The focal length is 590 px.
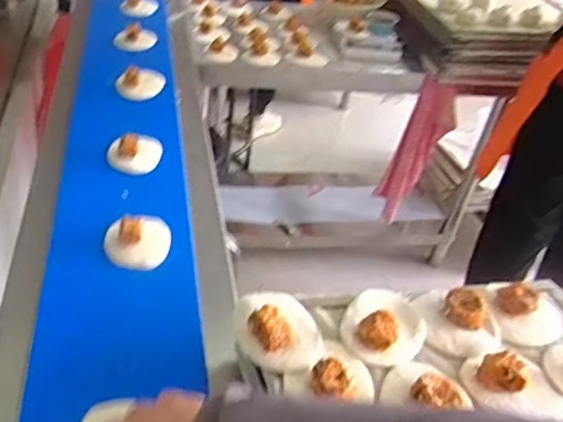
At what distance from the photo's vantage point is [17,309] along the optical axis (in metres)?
0.701

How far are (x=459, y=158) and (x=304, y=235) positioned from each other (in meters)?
0.776

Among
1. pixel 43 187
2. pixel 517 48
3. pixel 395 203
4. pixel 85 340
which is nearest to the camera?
pixel 85 340

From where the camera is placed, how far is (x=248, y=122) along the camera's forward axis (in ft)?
8.135

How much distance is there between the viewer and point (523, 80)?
1612 millimetres

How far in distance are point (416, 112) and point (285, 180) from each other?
726mm

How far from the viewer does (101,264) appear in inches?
31.01

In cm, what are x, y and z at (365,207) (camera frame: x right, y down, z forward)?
(30.0, -1.6, 224.7)

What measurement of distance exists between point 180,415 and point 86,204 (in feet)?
1.512

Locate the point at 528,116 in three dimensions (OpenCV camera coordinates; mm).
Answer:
(609, -240, 1591)

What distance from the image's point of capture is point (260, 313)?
623 millimetres

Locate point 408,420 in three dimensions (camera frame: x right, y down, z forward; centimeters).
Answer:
(7.0, 11.8, 35.2)

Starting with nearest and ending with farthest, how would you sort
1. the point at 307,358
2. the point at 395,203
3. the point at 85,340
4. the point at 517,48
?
1. the point at 307,358
2. the point at 85,340
3. the point at 517,48
4. the point at 395,203

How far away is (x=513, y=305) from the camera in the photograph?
2.372 feet

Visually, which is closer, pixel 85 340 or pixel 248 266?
pixel 85 340

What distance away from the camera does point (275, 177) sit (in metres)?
2.319

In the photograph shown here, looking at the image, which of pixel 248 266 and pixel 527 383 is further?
pixel 248 266

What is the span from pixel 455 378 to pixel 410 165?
46.46 inches

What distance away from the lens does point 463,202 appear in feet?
7.055

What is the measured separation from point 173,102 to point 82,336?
0.586m

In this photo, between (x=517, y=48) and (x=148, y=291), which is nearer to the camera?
(x=148, y=291)

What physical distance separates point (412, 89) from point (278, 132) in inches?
46.06

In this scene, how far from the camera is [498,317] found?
71.6 cm
